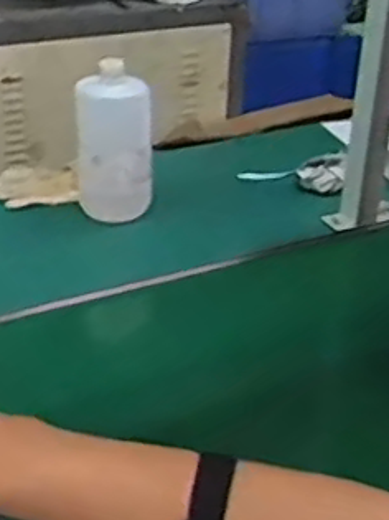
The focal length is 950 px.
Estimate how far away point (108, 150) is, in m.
1.188
